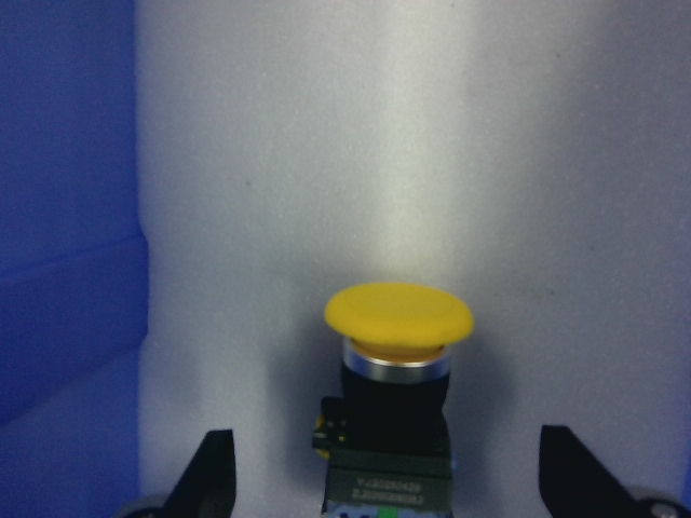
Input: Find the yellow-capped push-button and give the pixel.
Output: (x=396, y=378)
